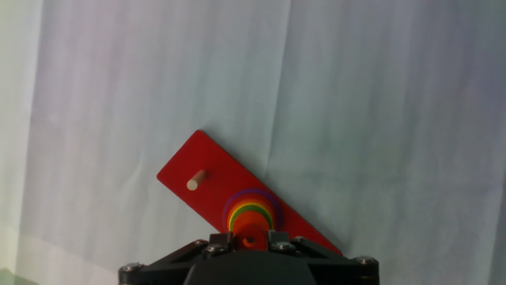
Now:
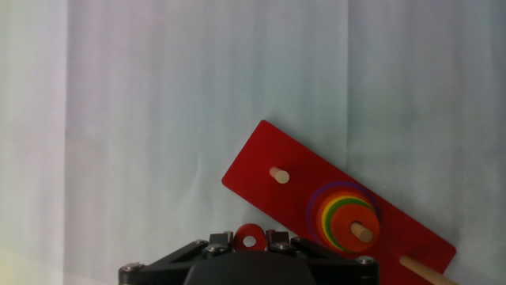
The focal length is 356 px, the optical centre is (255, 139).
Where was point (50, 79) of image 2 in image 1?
[22, 71]
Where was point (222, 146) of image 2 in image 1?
[162, 147]
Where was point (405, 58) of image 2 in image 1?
[328, 92]
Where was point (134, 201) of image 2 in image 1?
[83, 183]
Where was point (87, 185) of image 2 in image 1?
[44, 165]
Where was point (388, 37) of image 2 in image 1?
[316, 72]
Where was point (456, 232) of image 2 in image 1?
[349, 242]
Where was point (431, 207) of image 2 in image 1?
[331, 219]
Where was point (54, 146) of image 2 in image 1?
[20, 129]
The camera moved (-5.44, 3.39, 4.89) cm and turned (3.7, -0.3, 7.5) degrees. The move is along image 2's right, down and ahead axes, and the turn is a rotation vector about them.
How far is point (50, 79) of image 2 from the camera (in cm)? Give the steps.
Match in image 1: (22, 71)
Lens distortion: small
With the camera's turn undone = (22, 71) rotated by (-3.7, 0.3, -7.5) degrees = (21, 125)
Disparity in y = 125 - 79 = 46 px
Pixels from centre = 125 - 139 = -14 px
Depth = (focal length × move down - pixels from centre × move ahead) / disparity = (356 × 3.39 - (-14) × 4.89) / 46 = (1206.84 - (-68.46)) / 46 = 1275.3 / 46 = 27.7 cm
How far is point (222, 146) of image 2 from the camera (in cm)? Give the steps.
Match in image 1: (162, 147)
Lens distortion: small
With the camera's turn undone = (162, 147) rotated by (-3.7, 0.3, -7.5) degrees = (167, 182)
Disparity in x = 167 - 222 = -55 px
Pixels from centre = 167 - 255 = -88 px
Depth = (focal length × move right - pixels from centre × move ahead) / disparity = (356 × (-5.44) - (-88) × 4.89) / (-55) = (-1936.64 - (-430.32)) / (-55) = -1506.32 / (-55) = 27.4 cm
